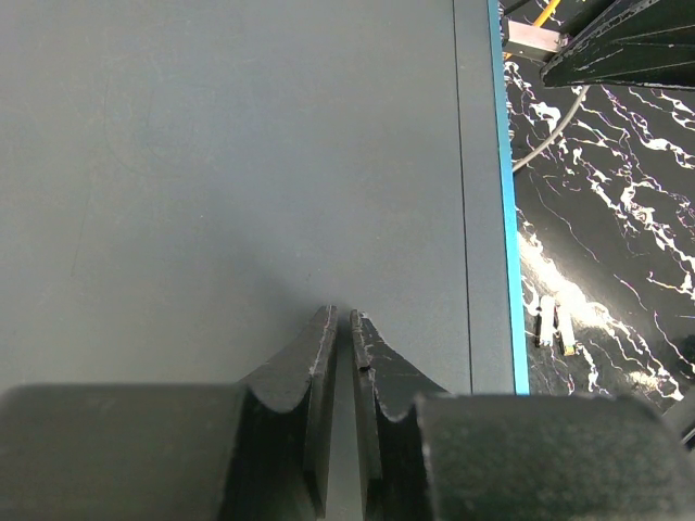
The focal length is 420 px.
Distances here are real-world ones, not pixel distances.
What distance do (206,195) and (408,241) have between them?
0.270ft

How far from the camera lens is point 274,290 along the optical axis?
15.9cm

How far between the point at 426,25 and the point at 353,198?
9.1 centimetres

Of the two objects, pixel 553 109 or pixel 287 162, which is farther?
pixel 553 109

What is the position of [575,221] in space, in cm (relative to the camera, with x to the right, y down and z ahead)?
(27.1, -5.1, 50.5)

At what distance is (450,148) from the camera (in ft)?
0.570

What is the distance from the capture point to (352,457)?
141 millimetres

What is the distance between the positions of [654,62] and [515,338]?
0.154 meters

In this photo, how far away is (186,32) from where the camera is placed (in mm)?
190

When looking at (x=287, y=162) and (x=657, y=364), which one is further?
(x=657, y=364)

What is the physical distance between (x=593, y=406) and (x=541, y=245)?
1.678ft

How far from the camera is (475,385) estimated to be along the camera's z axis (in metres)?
0.149

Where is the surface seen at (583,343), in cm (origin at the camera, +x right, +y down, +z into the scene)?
(26.8, 9.1, 48.0)

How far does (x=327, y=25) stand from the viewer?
0.628 ft

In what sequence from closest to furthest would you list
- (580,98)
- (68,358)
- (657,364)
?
(68,358)
(657,364)
(580,98)

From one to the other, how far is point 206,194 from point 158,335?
0.189 feet

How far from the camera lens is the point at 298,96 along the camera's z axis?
182 mm

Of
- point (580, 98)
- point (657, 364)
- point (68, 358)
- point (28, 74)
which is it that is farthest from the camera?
point (580, 98)

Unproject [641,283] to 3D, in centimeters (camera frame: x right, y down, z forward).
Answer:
(34.3, 2.3, 49.2)

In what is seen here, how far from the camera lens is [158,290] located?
15.8cm

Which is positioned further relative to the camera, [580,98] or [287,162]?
[580,98]

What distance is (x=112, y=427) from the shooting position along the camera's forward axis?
0.034m

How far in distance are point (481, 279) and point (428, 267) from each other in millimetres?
20
